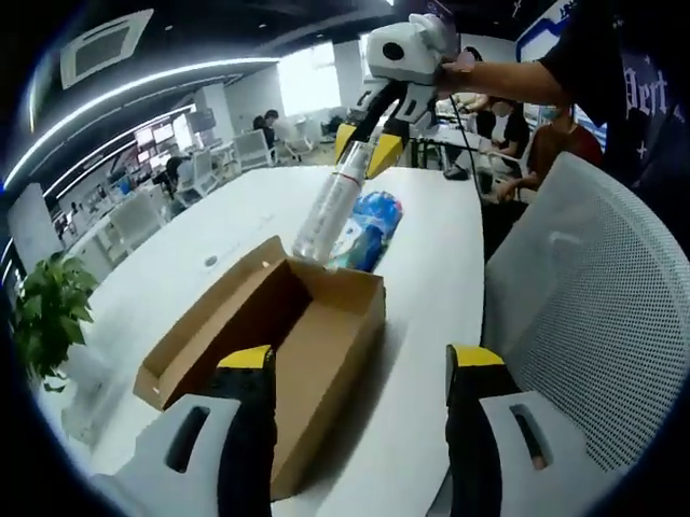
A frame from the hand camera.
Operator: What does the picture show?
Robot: A fisheye view from a gripper shows an open cardboard box, a blue plastic pack and a clear bottle held by another gripper over a white table in an office.
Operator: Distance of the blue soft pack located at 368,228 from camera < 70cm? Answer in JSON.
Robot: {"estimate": true}
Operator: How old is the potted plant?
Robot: The photo can't tell.
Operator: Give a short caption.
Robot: A gripper holds a clear bottle near an open box in an office.
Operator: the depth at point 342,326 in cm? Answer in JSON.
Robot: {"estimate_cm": 32.7}
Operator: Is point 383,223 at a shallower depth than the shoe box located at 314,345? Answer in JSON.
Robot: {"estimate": false}
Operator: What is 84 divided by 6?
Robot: 84 divided by 6 is 14.
